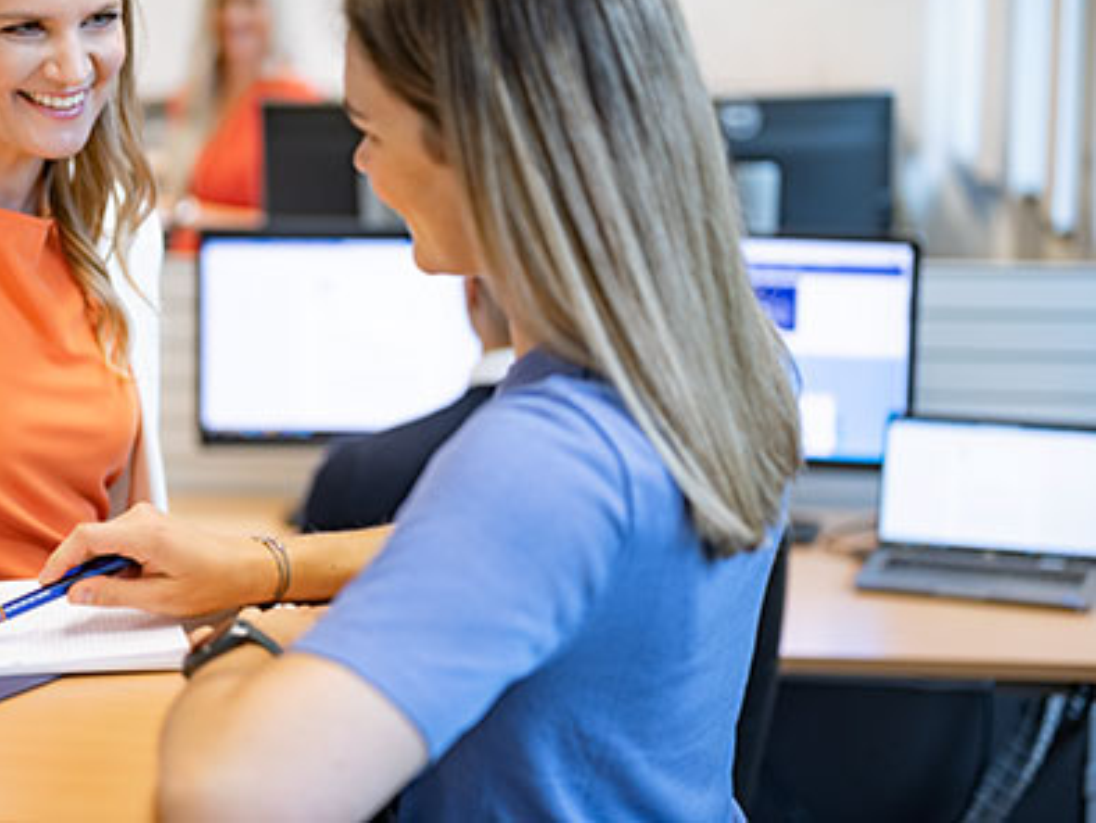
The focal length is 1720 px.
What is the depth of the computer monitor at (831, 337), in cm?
253.7
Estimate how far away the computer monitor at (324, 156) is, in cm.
333.8
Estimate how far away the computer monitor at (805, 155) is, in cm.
338.1
